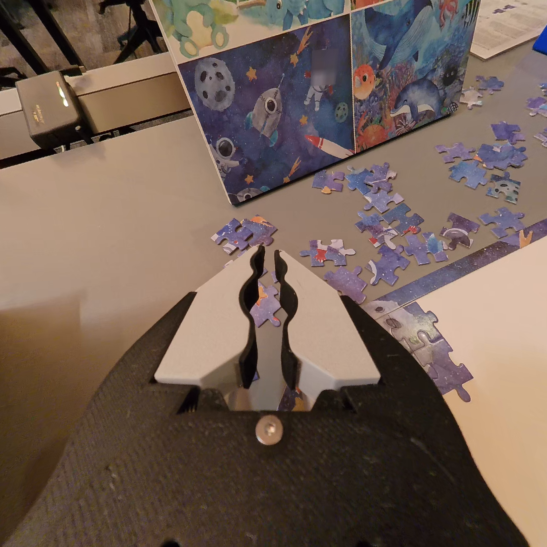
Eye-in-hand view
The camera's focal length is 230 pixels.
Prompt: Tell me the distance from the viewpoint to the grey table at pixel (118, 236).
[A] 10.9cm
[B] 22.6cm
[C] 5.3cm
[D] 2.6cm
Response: [B] 22.6cm

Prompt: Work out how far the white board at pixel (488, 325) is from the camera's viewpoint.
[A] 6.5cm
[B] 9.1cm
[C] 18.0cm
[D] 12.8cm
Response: [C] 18.0cm

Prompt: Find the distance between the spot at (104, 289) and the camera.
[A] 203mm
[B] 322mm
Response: [A] 203mm

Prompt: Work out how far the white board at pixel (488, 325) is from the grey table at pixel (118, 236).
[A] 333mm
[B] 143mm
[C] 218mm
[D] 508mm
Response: [A] 333mm

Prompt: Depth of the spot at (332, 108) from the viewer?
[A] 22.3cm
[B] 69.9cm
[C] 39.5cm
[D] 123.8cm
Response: [A] 22.3cm

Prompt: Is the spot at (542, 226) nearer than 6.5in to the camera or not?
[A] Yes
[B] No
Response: [B] No

